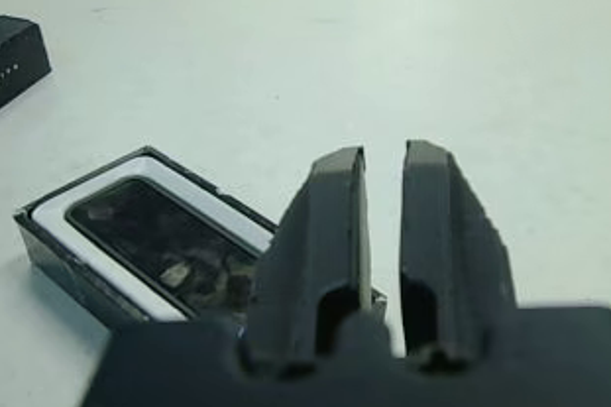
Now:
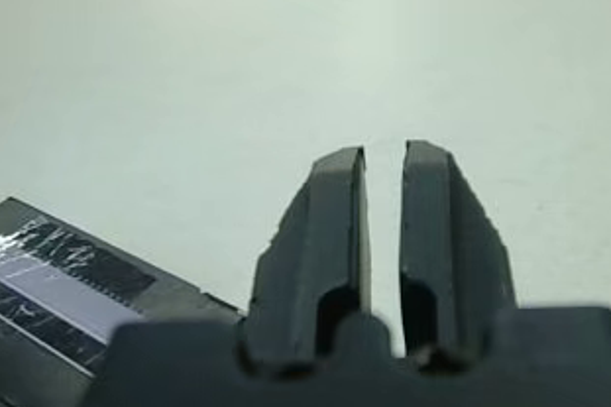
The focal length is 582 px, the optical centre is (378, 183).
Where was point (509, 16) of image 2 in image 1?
out of view
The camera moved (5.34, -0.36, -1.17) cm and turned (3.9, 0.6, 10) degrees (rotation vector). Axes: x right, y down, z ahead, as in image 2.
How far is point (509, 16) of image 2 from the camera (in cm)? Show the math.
Match in image 1: out of view, so can't triangulate
Depth by eye ≈ 43.9 cm
